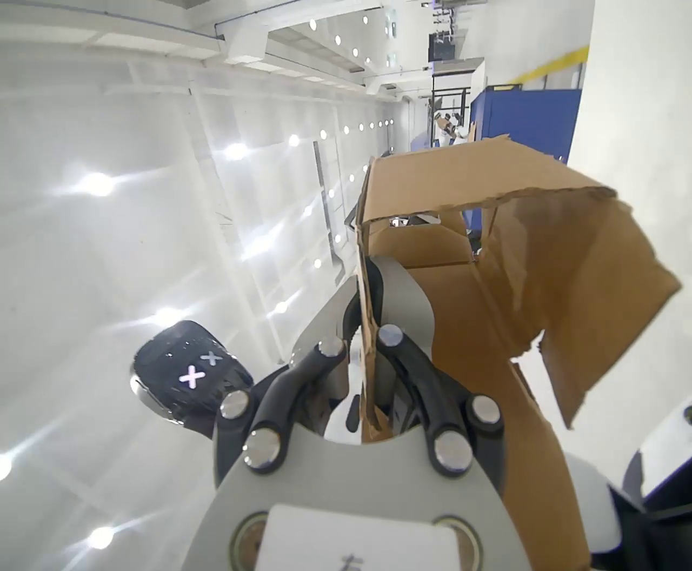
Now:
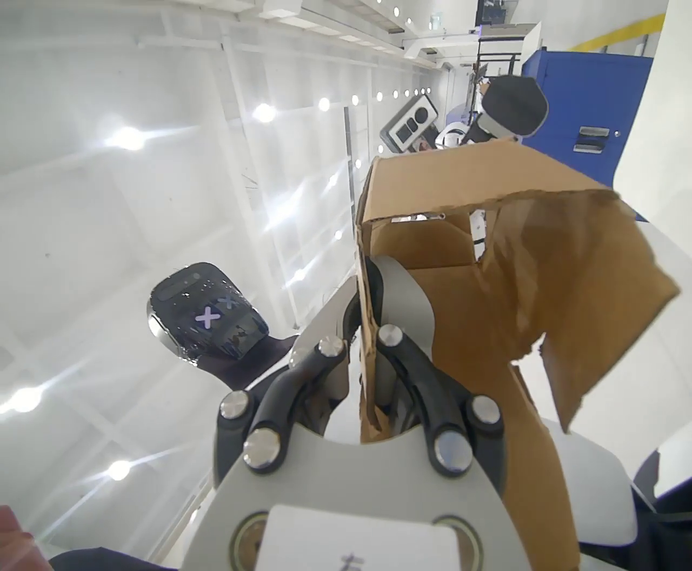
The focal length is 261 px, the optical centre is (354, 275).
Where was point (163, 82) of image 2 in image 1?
[132, 128]
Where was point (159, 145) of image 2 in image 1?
[129, 188]
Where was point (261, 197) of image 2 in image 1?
[237, 232]
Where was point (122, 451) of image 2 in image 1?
[103, 516]
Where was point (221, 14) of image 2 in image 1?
[188, 61]
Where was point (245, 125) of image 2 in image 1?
[216, 164]
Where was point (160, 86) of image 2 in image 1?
[129, 131]
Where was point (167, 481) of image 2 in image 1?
[155, 544]
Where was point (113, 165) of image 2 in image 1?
[82, 212]
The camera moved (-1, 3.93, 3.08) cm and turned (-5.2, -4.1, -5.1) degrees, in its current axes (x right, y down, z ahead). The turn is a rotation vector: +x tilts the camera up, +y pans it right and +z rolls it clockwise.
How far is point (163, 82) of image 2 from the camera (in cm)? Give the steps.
Match in image 1: (132, 128)
Lens distortion: too large to triangulate
Estimated depth ≈ 304.3 cm
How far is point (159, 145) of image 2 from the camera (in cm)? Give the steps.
Match in image 1: (129, 188)
Lens distortion: too large to triangulate
Estimated depth ≈ 313.0 cm
